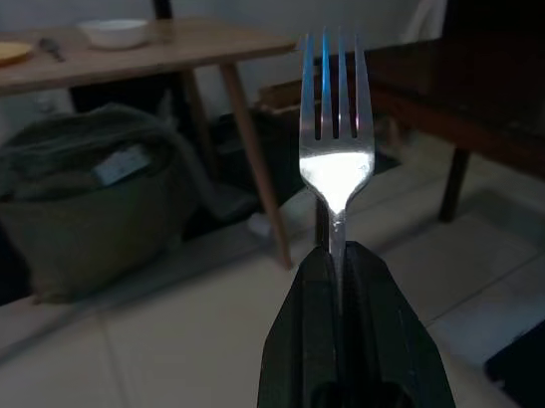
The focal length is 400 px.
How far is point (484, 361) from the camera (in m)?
0.92
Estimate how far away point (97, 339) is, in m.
0.99
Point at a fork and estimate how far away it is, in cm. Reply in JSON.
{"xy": [336, 158], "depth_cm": 11.9}
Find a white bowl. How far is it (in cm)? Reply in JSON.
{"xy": [106, 34], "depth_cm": 86.5}
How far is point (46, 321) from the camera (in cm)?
104.3
